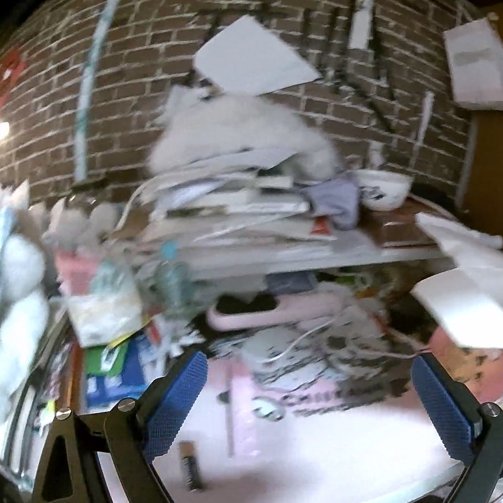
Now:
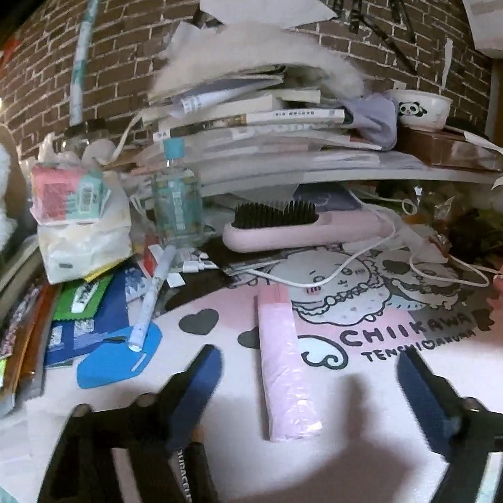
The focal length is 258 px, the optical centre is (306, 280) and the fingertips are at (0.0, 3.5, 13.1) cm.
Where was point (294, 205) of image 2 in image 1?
[261, 294]
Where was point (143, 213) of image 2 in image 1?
[147, 288]
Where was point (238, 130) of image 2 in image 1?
[220, 225]
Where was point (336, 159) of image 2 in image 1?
[296, 252]
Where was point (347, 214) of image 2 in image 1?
[303, 298]
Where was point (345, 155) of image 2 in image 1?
[304, 248]
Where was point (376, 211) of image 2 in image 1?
[327, 293]
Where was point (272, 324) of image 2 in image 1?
[238, 390]
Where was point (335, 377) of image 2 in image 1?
[273, 425]
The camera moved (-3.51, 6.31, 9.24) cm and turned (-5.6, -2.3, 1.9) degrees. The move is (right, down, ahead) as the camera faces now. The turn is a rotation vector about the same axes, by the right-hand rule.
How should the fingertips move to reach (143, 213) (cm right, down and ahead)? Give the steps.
In image 1: (147, 288)
Lens distortion: too large to triangulate
Depth by eye ≈ 23.6 cm
Right of the camera ≈ -18.0 cm
Down from the camera ≈ -7.4 cm
Offset = (right, down, depth) - fingertips = (-18.0, -7.4, 23.6) - (0.0, 3.5, 13.1) = (-18.0, -10.9, 10.5) cm
Between the fingers? no
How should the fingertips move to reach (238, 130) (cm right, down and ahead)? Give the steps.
In image 1: (220, 225)
Lens distortion: too large to triangulate
Depth by eye ≈ 24.6 cm
Right of the camera ≈ -7.5 cm
Down from the camera ≈ -16.8 cm
Offset = (right, down, depth) - fingertips = (-7.5, -16.8, 24.6) - (0.0, 3.5, 13.1) = (-7.5, -20.3, 11.5) cm
Between the fingers? no
